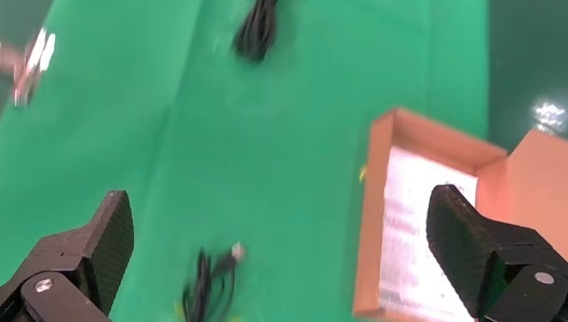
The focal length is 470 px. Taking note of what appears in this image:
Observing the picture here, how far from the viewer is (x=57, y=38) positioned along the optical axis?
470 millimetres

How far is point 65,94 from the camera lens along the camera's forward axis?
1.487ft

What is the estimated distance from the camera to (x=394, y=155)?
61.5 centimetres

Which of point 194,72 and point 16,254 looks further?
point 194,72

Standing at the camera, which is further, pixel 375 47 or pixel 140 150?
pixel 375 47

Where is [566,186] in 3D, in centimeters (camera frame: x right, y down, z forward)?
(36.6, 3.4, 63.7)

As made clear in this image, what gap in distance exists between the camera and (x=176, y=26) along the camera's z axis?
537 mm

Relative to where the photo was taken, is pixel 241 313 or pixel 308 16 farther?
pixel 308 16

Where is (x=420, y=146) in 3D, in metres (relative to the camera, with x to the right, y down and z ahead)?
(0.177, -0.018, 0.632)

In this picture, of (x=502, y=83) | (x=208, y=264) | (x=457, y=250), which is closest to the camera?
(x=457, y=250)

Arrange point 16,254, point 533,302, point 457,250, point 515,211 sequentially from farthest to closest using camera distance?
1. point 515,211
2. point 16,254
3. point 457,250
4. point 533,302

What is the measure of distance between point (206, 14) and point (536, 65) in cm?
57.3

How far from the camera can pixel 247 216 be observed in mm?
497

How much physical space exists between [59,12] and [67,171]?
0.575ft

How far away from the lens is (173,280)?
440mm

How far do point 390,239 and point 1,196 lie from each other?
0.42 metres

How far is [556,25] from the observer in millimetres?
889

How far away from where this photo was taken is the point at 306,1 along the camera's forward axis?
2.091ft

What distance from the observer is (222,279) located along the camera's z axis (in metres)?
0.46

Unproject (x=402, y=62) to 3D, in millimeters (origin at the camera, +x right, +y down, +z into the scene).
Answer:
(164, -138, 679)

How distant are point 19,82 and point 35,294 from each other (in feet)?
1.37

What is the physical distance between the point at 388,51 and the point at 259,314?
40.6cm
